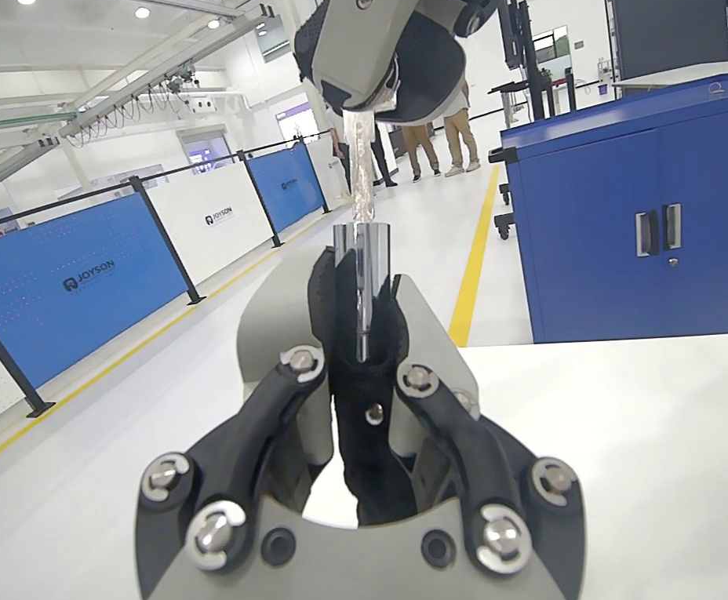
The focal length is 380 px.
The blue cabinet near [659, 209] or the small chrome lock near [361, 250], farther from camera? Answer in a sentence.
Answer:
Between the small chrome lock near [361, 250] and the blue cabinet near [659, 209], the one that lies farther from the camera is the blue cabinet.
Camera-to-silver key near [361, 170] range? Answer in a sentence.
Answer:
Relative to the camera, the silver key near [361, 170] sits at a depth of 12.5 cm.
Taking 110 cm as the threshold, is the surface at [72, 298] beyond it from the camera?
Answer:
yes
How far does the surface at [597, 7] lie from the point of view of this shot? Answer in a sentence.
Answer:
The range from the camera to the surface at [597, 7] is 466.0 cm.
